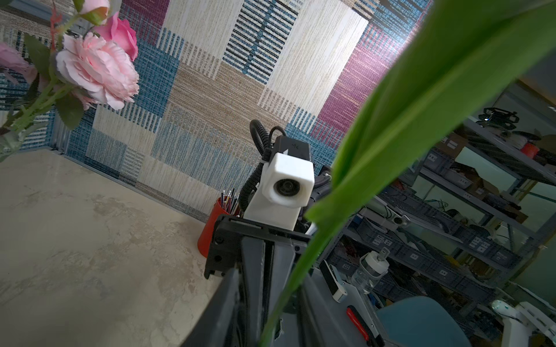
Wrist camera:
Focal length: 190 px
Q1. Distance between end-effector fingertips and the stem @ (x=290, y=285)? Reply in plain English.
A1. The straight-line distance between the gripper tips and the stem @ (x=290, y=285) is 1.2 centimetres.

